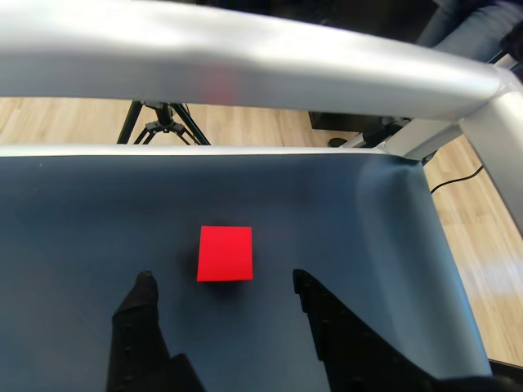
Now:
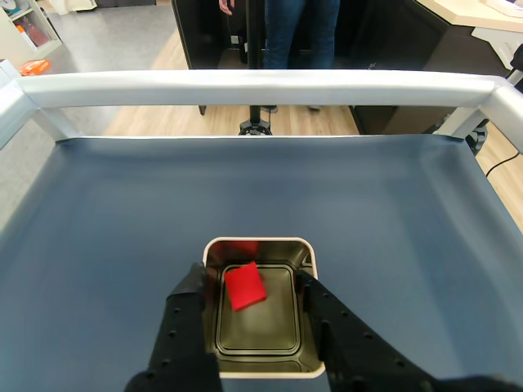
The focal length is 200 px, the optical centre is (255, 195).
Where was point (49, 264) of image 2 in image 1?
out of view
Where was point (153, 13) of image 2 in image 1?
out of view
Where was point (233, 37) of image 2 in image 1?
out of view
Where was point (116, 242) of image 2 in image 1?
out of view
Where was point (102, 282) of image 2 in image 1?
out of view
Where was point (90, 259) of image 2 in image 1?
out of view
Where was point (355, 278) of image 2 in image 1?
out of view
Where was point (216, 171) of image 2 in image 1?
out of view
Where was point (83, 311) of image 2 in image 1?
out of view
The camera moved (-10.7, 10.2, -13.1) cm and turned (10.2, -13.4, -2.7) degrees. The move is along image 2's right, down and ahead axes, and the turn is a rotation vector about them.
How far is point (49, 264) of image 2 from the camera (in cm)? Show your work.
Same point in image 1: out of view, so can't triangulate
Estimated depth ≈ 22.4 cm
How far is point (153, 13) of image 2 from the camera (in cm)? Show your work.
Same point in image 1: out of view, so can't triangulate
Estimated depth ≈ 230.4 cm
